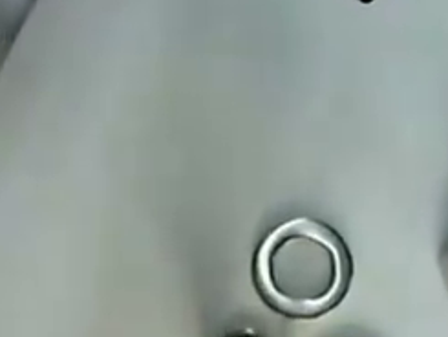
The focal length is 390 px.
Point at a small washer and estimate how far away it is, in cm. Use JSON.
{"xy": [298, 229], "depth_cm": 13.6}
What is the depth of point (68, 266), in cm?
13.5
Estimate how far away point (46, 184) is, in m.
0.145
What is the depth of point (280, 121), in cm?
15.0
